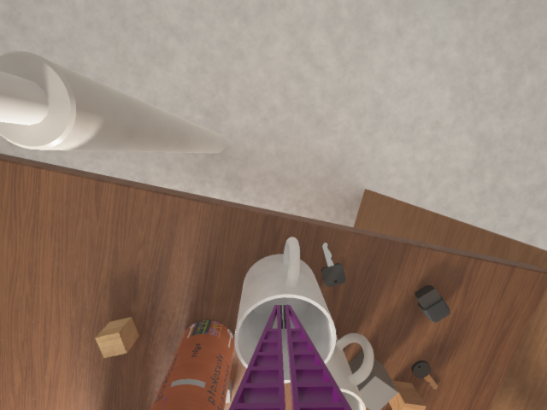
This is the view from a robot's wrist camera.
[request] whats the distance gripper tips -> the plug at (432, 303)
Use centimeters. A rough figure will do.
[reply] Roughly 24 centimeters.
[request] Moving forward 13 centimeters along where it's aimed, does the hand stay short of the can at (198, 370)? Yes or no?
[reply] No.
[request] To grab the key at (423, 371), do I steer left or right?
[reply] right
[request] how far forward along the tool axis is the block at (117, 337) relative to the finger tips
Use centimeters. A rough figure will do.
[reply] About 10 centimeters along the axis.
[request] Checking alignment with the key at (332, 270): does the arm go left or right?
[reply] Right.
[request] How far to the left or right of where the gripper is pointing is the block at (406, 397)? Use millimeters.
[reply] My estimate is 165 millimeters right.
